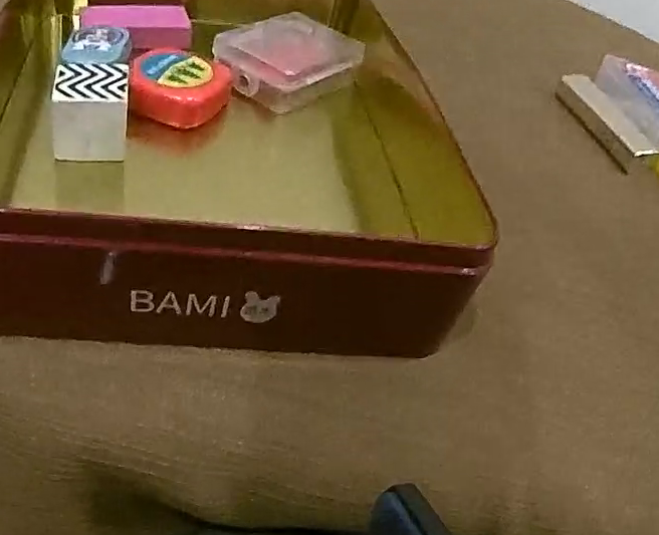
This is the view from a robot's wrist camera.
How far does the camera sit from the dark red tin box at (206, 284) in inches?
6.7 in.
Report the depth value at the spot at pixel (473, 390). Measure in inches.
8.5 in.
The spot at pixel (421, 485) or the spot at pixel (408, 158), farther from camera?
The spot at pixel (408, 158).
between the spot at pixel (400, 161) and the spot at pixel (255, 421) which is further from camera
The spot at pixel (400, 161).
